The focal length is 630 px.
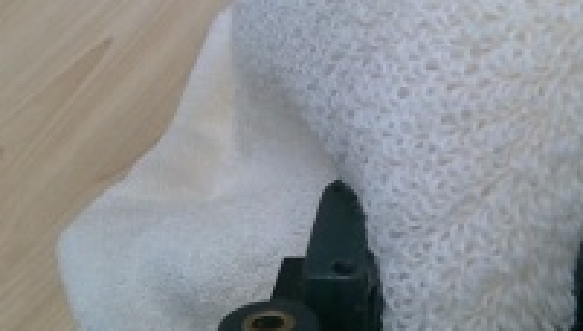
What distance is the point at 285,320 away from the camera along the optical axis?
0.237 ft

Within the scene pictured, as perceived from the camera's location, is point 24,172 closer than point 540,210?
No

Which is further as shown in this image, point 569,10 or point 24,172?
point 24,172

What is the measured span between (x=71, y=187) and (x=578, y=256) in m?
0.253

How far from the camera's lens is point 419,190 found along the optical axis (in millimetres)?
77

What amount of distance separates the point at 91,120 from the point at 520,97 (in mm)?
260

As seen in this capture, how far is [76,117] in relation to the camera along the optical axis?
306 millimetres

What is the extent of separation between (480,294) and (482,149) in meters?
0.018

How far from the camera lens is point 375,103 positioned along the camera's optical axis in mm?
82

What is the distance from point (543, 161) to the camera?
73 millimetres

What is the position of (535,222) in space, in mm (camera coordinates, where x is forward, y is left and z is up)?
(73, -30, -7)

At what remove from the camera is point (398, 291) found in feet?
0.251

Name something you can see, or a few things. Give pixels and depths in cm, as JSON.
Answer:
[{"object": "towel", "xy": [497, 59], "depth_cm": 7.4}]

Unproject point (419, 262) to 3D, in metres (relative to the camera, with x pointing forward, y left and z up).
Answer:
(0.076, -0.016, -0.012)

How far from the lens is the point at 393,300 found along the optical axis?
7.7 centimetres

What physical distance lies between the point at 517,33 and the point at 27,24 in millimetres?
308

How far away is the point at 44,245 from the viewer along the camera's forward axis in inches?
11.11
